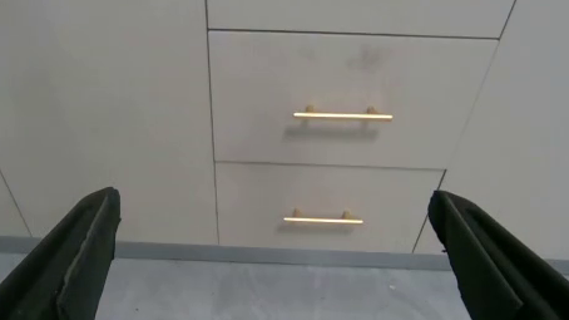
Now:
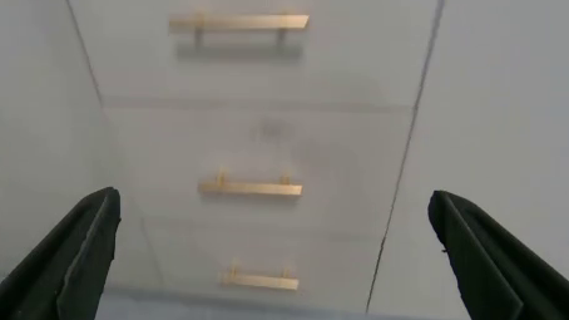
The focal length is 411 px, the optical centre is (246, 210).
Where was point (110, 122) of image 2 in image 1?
[215, 53]
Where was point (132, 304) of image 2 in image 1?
[177, 265]
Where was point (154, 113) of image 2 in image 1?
[263, 43]
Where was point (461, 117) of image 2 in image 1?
[534, 45]
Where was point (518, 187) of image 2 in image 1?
[565, 113]
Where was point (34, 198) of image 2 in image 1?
[105, 144]
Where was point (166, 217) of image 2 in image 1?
[243, 158]
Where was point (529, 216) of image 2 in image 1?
out of view
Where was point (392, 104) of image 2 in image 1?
[481, 33]
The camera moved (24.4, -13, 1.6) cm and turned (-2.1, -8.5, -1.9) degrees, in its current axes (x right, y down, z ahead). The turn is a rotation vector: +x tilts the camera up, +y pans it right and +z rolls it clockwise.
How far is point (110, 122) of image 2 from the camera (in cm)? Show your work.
Same point in image 1: (215, 53)
Lens distortion: small
Without the rotation = (215, 53) rotated by (2.1, 8.5, 1.9) degrees = (282, 35)
Shift in x = 282 - 110 = 172 px
Pixels from centre = 282 - 246 = 36 px
Depth = (focal length * move right - pixels from centre * move ahead) / shift = (411 * 24.4 - 36 * 1.6) / 172 = (10028.4 - 57.6) / 172 = 9970.8 / 172 = 58.0 cm
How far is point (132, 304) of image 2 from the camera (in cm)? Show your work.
Same point in image 1: (177, 265)
Lens distortion: small
Without the rotation = (177, 265) rotated by (2.1, 8.5, 1.9) degrees = (237, 248)
Shift in x = 237 - 132 = 105 px
Pixels from centre = 237 - 246 = -9 px
Depth = (focal length * move right - pixels from centre * move ahead) / shift = (411 * 24.4 - (-9) * 1.6) / 105 = (10028.4 - (-14.4)) / 105 = 10042.8 / 105 = 95.6 cm
